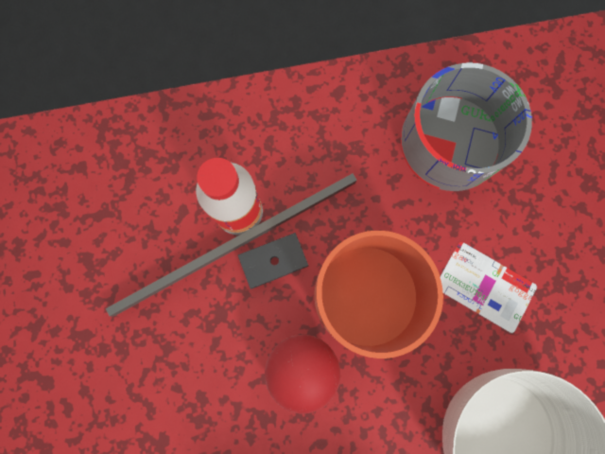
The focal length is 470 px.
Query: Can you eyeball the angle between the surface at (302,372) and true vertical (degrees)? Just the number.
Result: 82
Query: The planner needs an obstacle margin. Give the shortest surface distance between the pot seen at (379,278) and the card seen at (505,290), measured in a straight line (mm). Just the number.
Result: 17
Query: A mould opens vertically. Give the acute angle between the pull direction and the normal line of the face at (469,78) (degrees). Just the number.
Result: 90
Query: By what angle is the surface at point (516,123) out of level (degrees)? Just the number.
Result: 90
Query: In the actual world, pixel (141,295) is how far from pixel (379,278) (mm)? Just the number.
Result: 229
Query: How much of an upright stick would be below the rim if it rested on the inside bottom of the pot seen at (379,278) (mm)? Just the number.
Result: 74
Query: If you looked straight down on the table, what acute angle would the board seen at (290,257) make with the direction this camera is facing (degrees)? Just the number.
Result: 68
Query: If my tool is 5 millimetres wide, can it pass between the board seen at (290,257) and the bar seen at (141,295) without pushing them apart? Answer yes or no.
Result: Yes
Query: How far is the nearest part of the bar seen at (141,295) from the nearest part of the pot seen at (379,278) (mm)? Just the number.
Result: 52
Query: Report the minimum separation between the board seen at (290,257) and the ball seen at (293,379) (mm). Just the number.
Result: 58
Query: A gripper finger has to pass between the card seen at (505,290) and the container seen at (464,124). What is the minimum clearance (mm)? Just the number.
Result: 53
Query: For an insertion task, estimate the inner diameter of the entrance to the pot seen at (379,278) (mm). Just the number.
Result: 95
